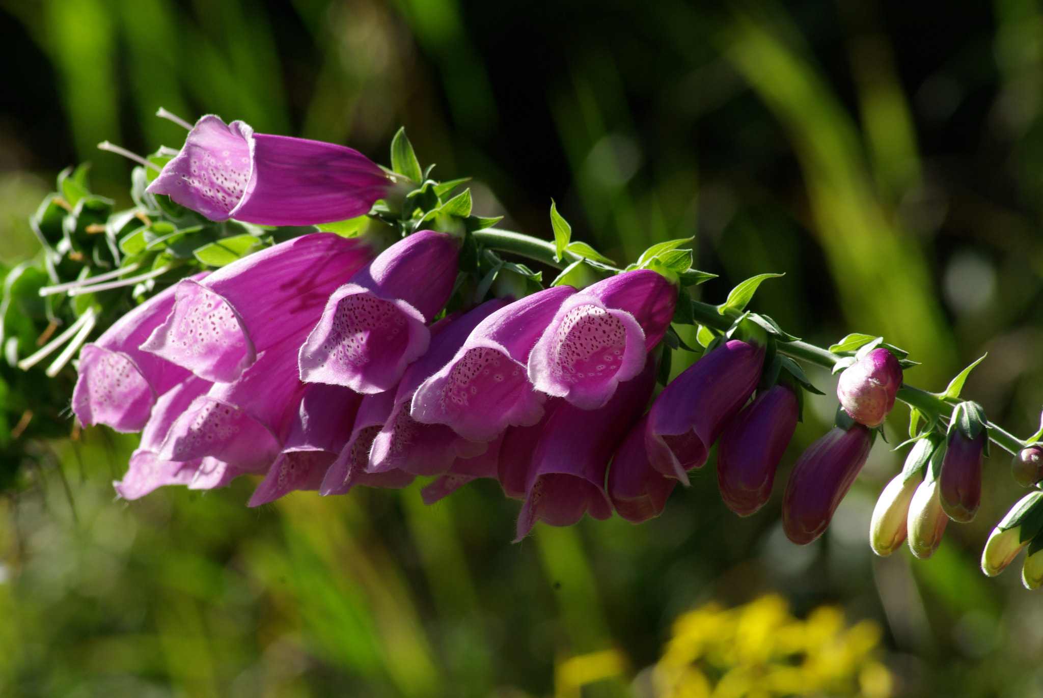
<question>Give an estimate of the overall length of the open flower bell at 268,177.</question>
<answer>Looks like 4.6 cm.</answer>
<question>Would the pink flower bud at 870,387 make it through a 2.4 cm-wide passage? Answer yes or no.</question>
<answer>yes</answer>
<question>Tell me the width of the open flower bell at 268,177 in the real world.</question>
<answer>1.8 cm or so.</answer>
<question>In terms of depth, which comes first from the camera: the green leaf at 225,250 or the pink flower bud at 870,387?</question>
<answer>The closer one is the pink flower bud.</answer>
